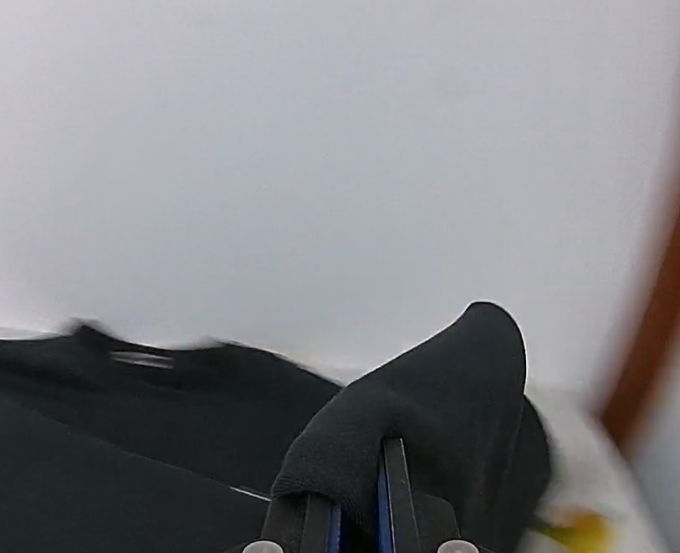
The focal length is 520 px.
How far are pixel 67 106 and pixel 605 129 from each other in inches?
21.26

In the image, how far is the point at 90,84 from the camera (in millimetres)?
439

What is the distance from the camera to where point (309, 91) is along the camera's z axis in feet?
1.485

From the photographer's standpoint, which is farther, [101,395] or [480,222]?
[480,222]

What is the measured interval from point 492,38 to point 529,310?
290 millimetres

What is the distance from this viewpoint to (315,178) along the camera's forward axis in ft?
1.588

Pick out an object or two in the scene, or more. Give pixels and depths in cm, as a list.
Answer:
- white wall (350, 87): 45.2 cm

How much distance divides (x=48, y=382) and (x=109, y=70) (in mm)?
302

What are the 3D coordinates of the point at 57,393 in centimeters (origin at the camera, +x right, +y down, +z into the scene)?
(-26.2, 10.3, 41.7)

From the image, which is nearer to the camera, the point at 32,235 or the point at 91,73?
the point at 91,73

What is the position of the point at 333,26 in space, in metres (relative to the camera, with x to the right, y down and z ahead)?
(-0.008, -0.227, 0.429)

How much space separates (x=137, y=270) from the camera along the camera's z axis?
51.5cm

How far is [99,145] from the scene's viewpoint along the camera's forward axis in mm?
463

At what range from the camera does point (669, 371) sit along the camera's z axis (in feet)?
1.632

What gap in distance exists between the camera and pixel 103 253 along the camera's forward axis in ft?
1.662

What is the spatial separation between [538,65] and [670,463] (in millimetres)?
451

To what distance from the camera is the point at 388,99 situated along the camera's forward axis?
45.6 centimetres
